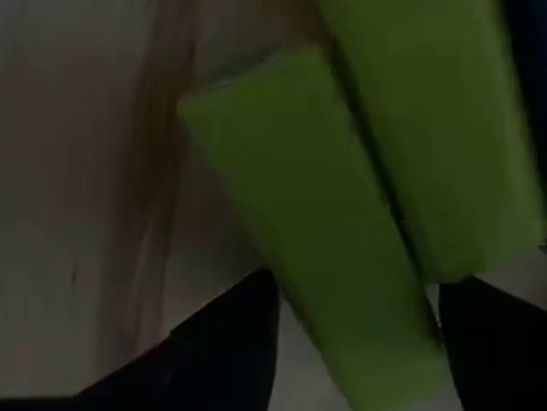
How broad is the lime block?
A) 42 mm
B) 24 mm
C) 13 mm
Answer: B
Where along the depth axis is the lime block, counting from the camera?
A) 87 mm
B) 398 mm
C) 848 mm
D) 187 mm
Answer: A
